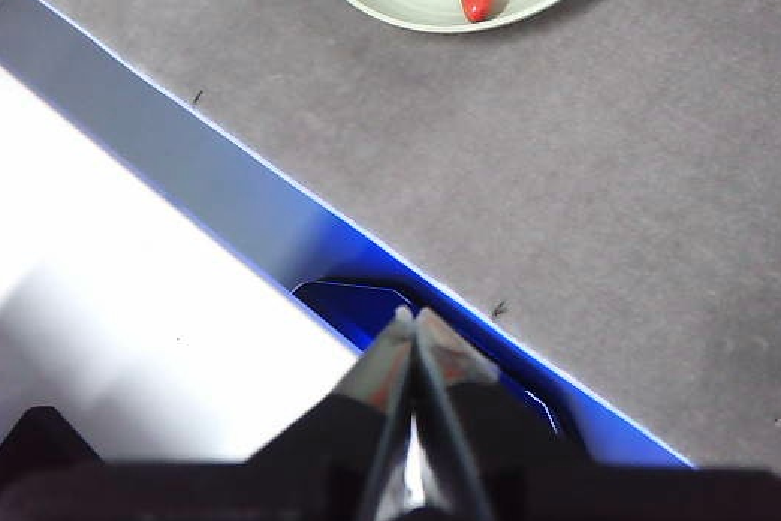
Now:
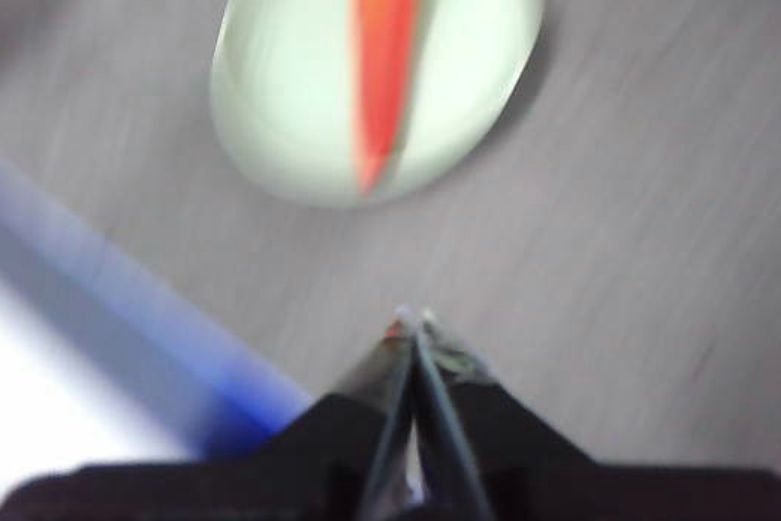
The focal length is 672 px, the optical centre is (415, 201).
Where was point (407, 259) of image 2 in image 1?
[517, 111]
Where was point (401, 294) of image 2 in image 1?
[510, 149]
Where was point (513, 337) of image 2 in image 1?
[634, 198]
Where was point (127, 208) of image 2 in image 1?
[220, 53]
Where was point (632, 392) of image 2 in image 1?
[767, 261]
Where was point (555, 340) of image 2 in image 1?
[683, 202]
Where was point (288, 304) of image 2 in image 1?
[388, 157]
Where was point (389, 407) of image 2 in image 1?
on the gripper
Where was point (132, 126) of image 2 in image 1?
out of view
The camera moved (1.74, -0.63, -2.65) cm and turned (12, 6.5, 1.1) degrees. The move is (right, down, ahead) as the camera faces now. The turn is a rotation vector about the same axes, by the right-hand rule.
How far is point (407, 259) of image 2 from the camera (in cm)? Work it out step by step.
In image 1: (517, 111)
Lens distortion: small
With the camera's turn undone = (517, 111) rotated by (-12, -6.5, -1.1) degrees = (439, 252)
Parallax in x = 439 - 407 = 32 px
Pixels from centre = 439 - 415 = 24 px
Depth = (focal length * move right - pixels from centre * move ahead) / parallax = (672 * 1.74 - 24 * (-2.65)) / 32 = (1169.28 - (-63.6)) / 32 = 1232.88 / 32 = 38.5 cm
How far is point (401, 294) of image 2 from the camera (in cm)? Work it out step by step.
In image 1: (510, 149)
Lens distortion: small
With the camera's turn undone = (510, 149) rotated by (-12, -6.5, -1.1) degrees = (434, 289)
Parallax in x = 434 - 401 = 33 px
Pixels from centre = 434 - 415 = 19 px
Depth = (focal length * move right - pixels from centre * move ahead) / parallax = (672 * 1.74 - 19 * (-2.65)) / 33 = (1169.28 - (-50.35)) / 33 = 1219.63 / 33 = 37.0 cm
